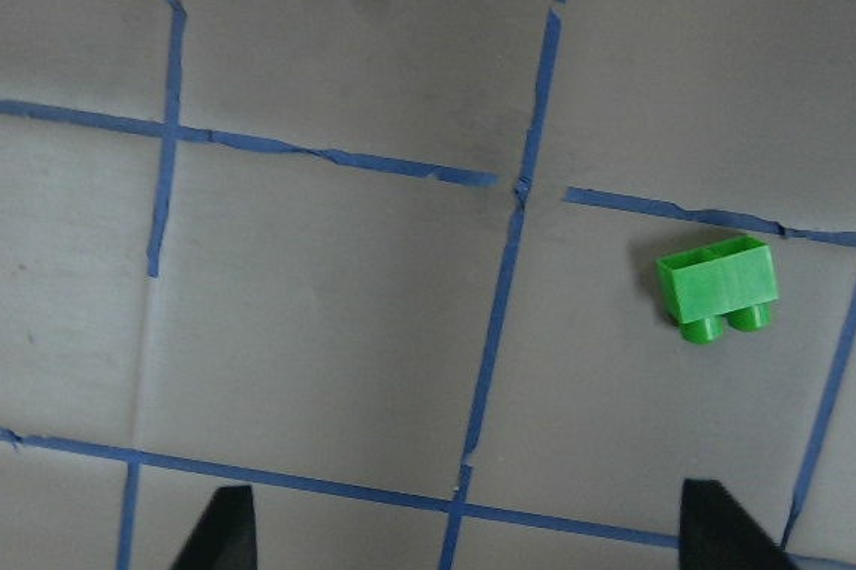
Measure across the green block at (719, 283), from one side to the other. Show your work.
True size: about 5.4 cm
Edge pixels: (709, 245), (730, 324)
Size in pixels = sqrt((730 - 709)^2 + (324 - 245)^2) = 82 px
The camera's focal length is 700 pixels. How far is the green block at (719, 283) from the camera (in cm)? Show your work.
Depth = focal length * true size / size in pixels = 700 * 5.4 / 82 = 46.1 cm
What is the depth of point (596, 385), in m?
0.488
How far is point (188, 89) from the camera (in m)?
0.457
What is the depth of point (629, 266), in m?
0.472
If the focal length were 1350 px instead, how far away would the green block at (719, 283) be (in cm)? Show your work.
Depth = focal length * true size / size in pixels = 1350 * 5.4 / 82 = 88.9 cm
